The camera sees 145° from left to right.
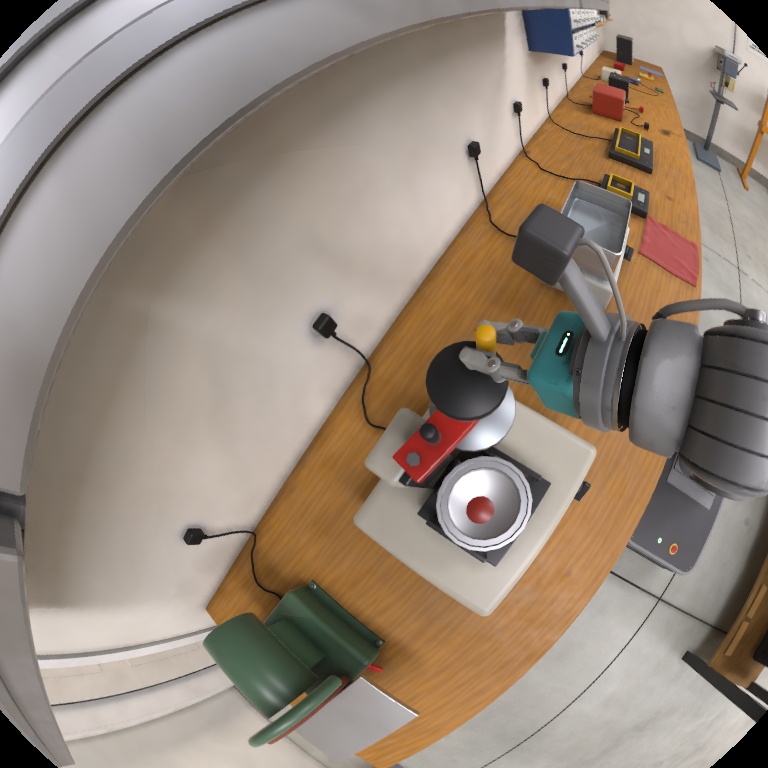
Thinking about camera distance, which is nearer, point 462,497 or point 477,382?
point 477,382

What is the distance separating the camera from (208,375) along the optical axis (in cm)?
40.7

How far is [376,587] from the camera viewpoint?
0.54 m

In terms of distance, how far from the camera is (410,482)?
314 millimetres

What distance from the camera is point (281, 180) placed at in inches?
13.36

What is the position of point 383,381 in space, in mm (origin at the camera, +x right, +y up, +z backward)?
(-1, 6, -695)

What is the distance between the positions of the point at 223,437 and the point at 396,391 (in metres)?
0.38

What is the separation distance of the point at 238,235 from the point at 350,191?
0.697 ft

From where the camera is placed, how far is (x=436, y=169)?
0.57 meters

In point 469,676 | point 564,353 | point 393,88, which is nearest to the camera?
point 564,353

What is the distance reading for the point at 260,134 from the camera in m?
0.27

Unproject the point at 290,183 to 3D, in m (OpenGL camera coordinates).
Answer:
(-0.133, 0.285, -0.352)

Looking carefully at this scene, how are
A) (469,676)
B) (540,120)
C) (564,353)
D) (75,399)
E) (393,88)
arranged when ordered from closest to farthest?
(564,353) < (75,399) < (393,88) < (469,676) < (540,120)

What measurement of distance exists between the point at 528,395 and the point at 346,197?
51.0 centimetres

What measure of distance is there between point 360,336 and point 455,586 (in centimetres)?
53.4

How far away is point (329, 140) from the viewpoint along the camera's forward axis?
352mm

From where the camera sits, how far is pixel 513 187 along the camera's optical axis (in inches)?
30.44

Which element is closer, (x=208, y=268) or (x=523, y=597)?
(x=208, y=268)

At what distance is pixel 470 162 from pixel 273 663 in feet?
3.96

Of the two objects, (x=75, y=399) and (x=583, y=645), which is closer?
(x=75, y=399)

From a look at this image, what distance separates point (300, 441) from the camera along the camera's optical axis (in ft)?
2.22

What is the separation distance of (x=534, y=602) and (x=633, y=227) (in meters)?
1.00

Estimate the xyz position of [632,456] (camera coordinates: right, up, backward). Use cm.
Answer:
(49.8, -14.5, -45.4)
